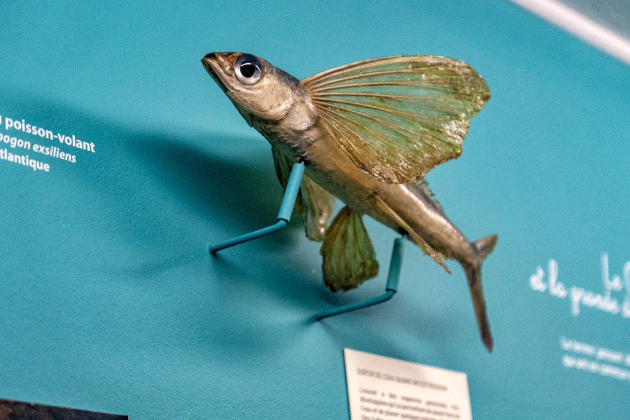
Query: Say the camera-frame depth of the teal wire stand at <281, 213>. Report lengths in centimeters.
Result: 55.3 cm
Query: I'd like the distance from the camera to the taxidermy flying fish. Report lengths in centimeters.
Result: 55.5 cm
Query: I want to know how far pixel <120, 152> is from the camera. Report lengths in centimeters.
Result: 56.9 cm
